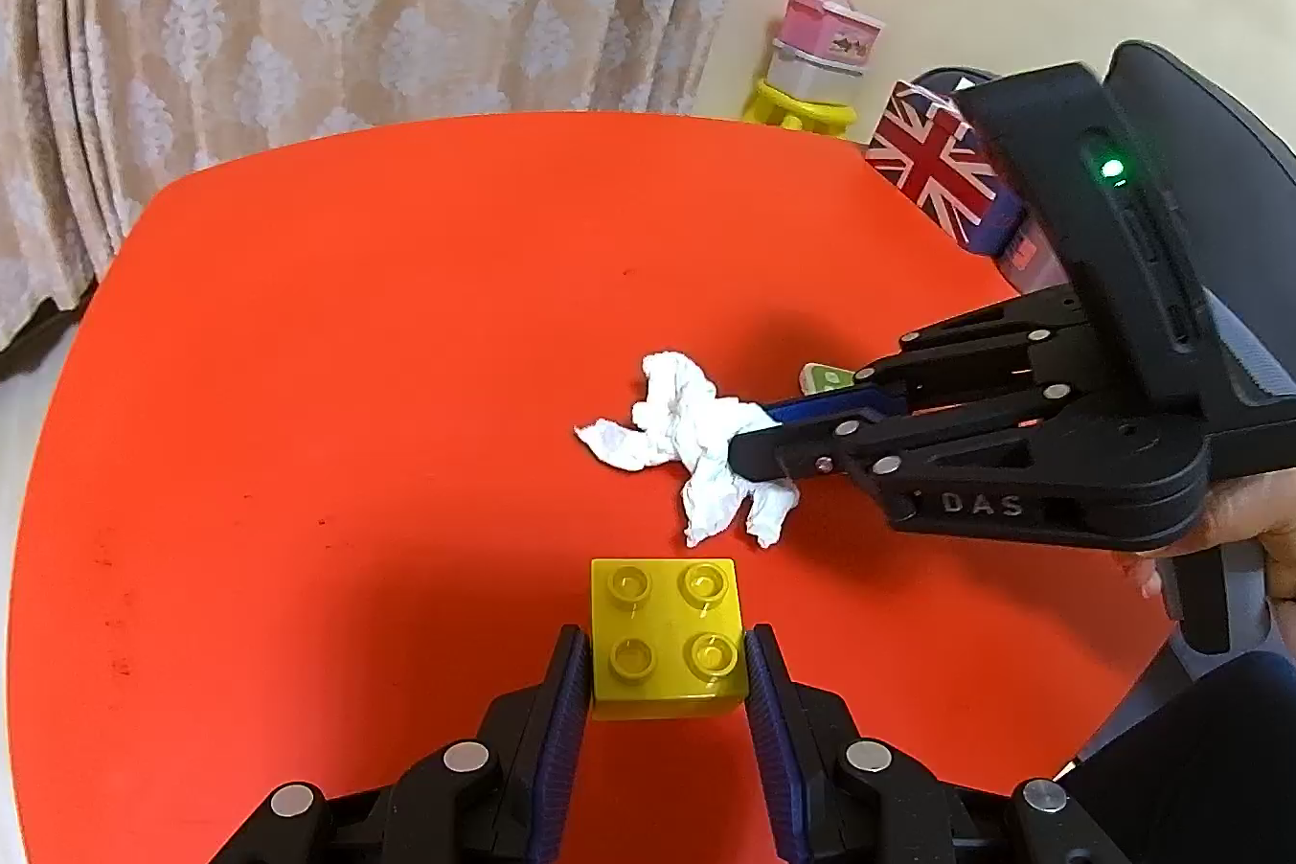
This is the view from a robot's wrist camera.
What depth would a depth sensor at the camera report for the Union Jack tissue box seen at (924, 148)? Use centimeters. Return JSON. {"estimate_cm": 42}
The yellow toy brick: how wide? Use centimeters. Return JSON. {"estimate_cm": 3}
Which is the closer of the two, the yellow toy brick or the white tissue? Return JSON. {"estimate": "yellow toy brick"}
